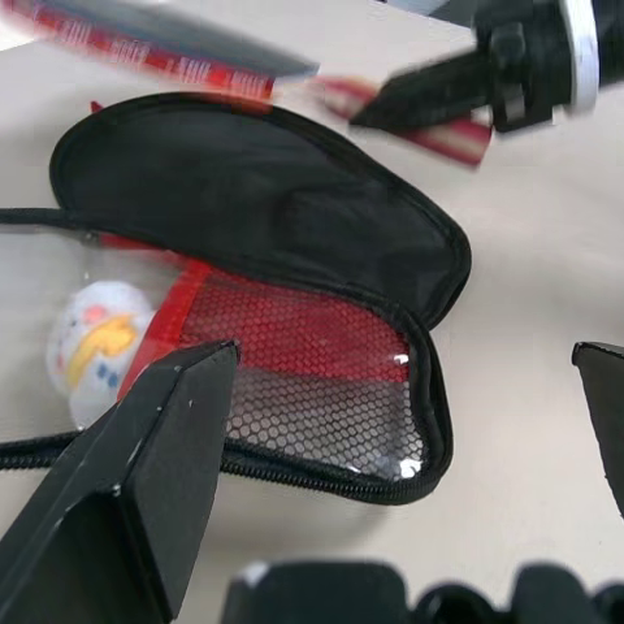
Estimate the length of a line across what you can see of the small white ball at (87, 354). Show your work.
Real size ≈ 5.3 cm
Endpoints: (67, 401), (120, 281)
Size in pixels = sqrt((120 - 67)^2 + (401 - 281)^2) = 131 px
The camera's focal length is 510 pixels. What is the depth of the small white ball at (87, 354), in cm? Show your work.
Depth = focal length * real size / size in pixels = 510 * 5.3 / 131 = 20.6 cm
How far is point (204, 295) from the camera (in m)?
0.22
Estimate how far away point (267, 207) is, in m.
0.31
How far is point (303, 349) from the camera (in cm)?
22.0
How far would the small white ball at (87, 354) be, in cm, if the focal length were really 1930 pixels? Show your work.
Depth = focal length * real size / size in pixels = 1930 * 5.3 / 131 = 78.1 cm
